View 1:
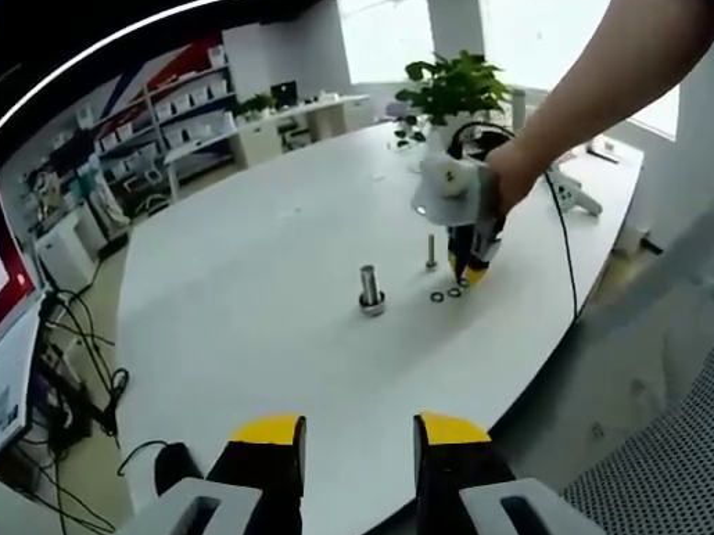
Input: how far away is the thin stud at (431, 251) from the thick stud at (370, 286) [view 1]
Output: Around 4.6 inches.
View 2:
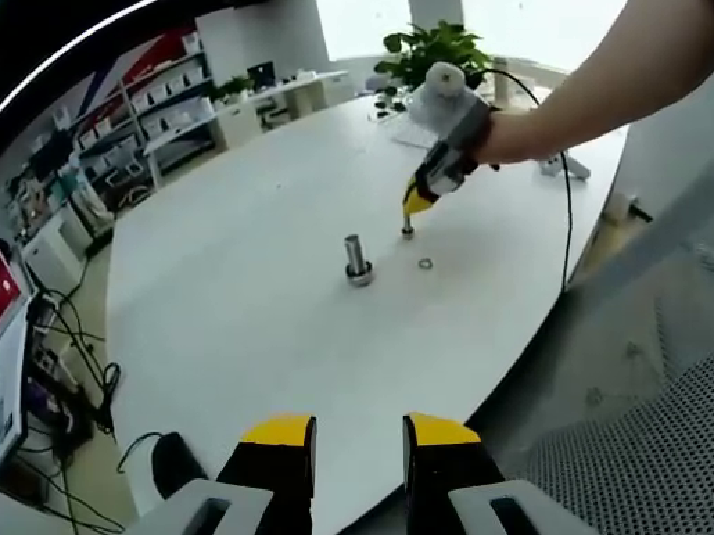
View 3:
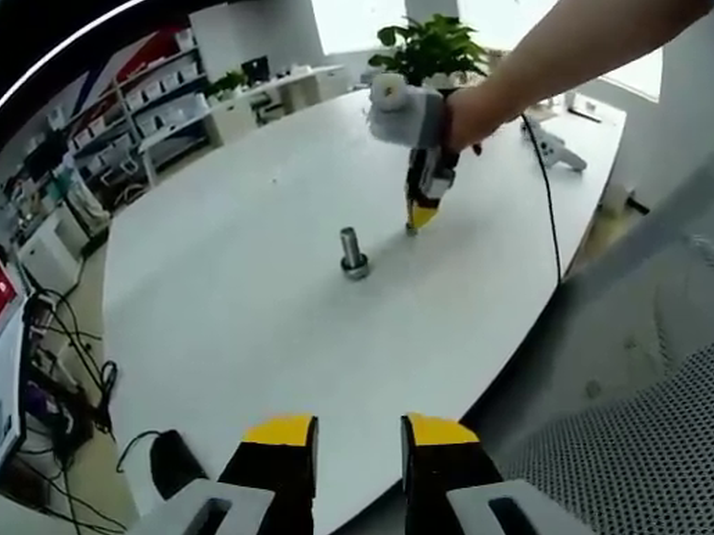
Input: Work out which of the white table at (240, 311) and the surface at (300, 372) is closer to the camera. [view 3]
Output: The surface at (300, 372).
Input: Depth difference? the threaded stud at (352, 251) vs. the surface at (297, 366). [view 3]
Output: Around 2.0 inches.
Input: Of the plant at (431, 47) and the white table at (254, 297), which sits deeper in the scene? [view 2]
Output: The plant.
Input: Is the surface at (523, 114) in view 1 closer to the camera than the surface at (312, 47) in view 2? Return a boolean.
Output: True
